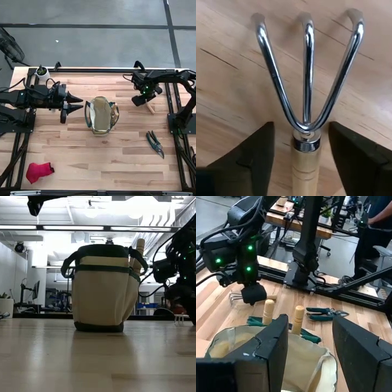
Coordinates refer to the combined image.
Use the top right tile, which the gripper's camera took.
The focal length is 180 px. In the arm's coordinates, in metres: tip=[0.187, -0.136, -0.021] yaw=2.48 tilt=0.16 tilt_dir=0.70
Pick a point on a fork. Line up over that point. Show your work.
Fork: pixel (306, 103)
Where the gripper would land: (305, 127)
Gap right in the picture ≈ -0.001 m
Gap up in the picture ≈ 0.026 m
Picture right, in the arm's axes = (cos(yaw), sin(yaw)) = (cos(2.48), sin(2.48)) = (-0.789, 0.614)
Picture up, in the arm's axes = (-sin(yaw), cos(yaw)) = (-0.614, -0.789)
Move = gap right × picture right + gap up × picture up = -0.001 × (-0.789, 0.614) + 0.026 × (-0.614, -0.789) = (-0.015, -0.021) m
Goal = tip + move = (0.187, -0.136) + (-0.015, -0.021) = (0.172, -0.157) m
Distance to move = √((-0.015)² + (-0.021)²) = 0.026 m
Lined up to begin with (within 0.02 m)? 0.026 ≥ 0.02, so no
